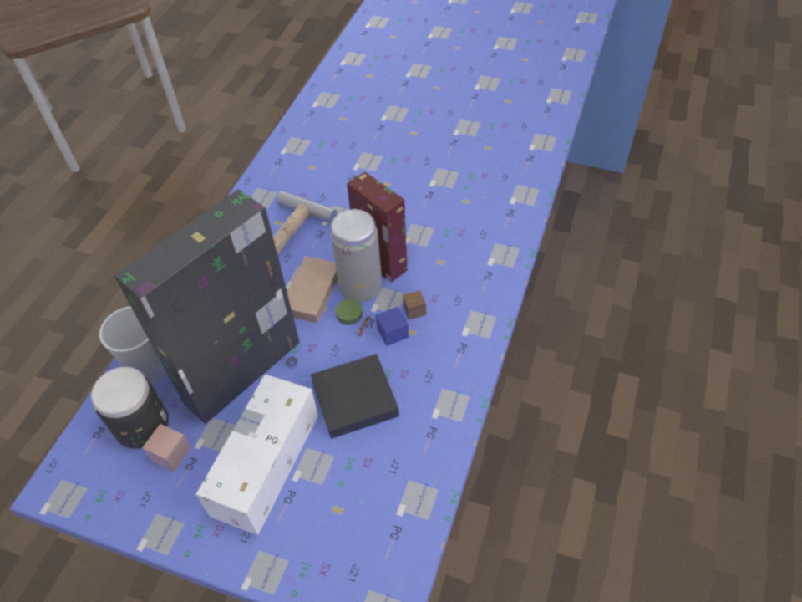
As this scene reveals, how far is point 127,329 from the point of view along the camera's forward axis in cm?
106.2

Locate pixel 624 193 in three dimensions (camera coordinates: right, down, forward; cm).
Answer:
(70.4, -33.8, 227.5)

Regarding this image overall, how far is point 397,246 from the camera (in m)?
1.131

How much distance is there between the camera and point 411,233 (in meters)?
1.251

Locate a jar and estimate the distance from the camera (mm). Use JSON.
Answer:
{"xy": [357, 255], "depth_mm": 1067}

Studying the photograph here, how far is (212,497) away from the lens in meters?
0.889

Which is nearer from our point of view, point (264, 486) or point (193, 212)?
point (264, 486)

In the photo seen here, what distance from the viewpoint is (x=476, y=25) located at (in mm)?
1638

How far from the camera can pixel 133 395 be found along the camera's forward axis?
0.950 metres

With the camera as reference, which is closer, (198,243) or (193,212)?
(198,243)

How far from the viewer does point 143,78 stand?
8.973 feet

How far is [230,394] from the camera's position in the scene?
1045mm

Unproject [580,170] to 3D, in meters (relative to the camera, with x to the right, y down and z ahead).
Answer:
(0.582, -0.425, 2.347)

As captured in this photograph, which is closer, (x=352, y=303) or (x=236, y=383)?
(x=236, y=383)

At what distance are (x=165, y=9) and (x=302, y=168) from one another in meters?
2.086

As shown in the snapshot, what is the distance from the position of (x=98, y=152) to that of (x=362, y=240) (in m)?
1.785

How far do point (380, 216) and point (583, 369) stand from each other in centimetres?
100.0

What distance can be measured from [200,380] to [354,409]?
0.700ft

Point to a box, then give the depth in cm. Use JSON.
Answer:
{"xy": [354, 395], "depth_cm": 102.8}
